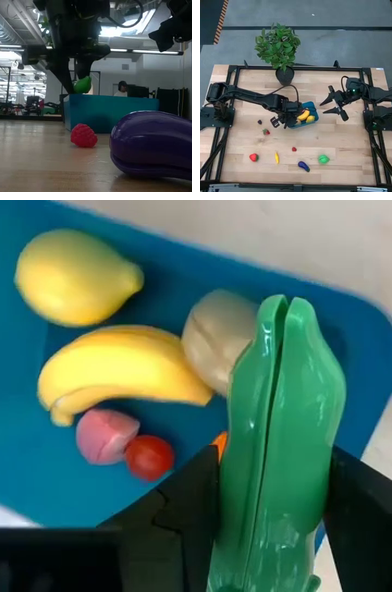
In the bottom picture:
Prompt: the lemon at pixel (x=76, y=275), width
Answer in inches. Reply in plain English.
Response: It measures about 1.9 inches.

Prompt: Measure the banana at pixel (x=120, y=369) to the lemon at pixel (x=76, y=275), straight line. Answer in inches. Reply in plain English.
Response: I get 1.7 inches.

